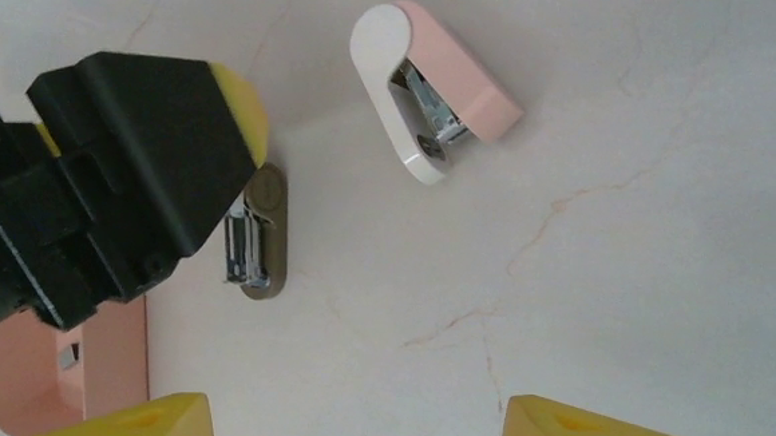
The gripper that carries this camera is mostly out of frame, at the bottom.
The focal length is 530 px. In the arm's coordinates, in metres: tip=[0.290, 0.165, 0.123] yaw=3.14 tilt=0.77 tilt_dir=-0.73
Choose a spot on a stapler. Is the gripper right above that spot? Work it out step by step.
Stapler: at (434, 90)
Spot straight below the gripper: (542, 332)
Offset right in the picture ≈ -0.031 m
Offset up in the picture ≈ 0.085 m
Picture right, in the arm's axes = (cos(yaw), sin(yaw)) = (cos(3.14), sin(3.14)) = (-1.000, 0.002)
Picture up, in the arm's axes = (-sin(yaw), cos(yaw)) = (-0.002, -1.000)
Move = offset right · picture right + offset up · picture up = -0.031 · (-1.000, 0.002) + 0.085 · (-0.002, -1.000) = (0.031, -0.085) m
Target = tip + move = (0.290, 0.165) + (0.031, -0.085) = (0.321, 0.080) m
Distance to move = √(0.031² + (-0.085)²) = 0.090 m
Lined up (within 0.02 m)? 0.090 ≥ 0.02, so no
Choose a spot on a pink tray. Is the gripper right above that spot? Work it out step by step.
Pink tray: at (113, 359)
Spot straight below the gripper: (542, 332)
Offset right in the picture ≈ -0.237 m
Offset up in the picture ≈ -0.037 m
Picture right, in the arm's axes = (cos(yaw), sin(yaw)) = (cos(3.14), sin(3.14)) = (-1.000, 0.002)
Picture up, in the arm's axes = (-sin(yaw), cos(yaw)) = (-0.002, -1.000)
Move = offset right · picture right + offset up · picture up = -0.237 · (-1.000, 0.002) + (-0.037) · (-0.002, -1.000) = (0.237, 0.037) m
Target = tip + move = (0.290, 0.165) + (0.237, 0.037) = (0.527, 0.202) m
Distance to move = √(0.237² + 0.037²) = 0.240 m
Lined up (within 0.02 m)? 0.240 ≥ 0.02, so no
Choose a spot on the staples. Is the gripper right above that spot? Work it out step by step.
Staples: at (236, 256)
Spot straight below the gripper: (542, 332)
Offset right in the picture ≈ -0.137 m
Offset up in the picture ≈ 0.024 m
Picture right, in the arm's axes = (cos(yaw), sin(yaw)) = (cos(3.14), sin(3.14)) = (-1.000, 0.002)
Picture up, in the arm's axes = (-sin(yaw), cos(yaw)) = (-0.002, -1.000)
Move = offset right · picture right + offset up · picture up = -0.137 · (-1.000, 0.002) + 0.024 · (-0.002, -1.000) = (0.137, -0.024) m
Target = tip + move = (0.290, 0.165) + (0.137, -0.024) = (0.427, 0.141) m
Distance to move = √(0.137² + (-0.024)²) = 0.139 m
Lined up (within 0.02 m)? 0.139 ≥ 0.02, so no
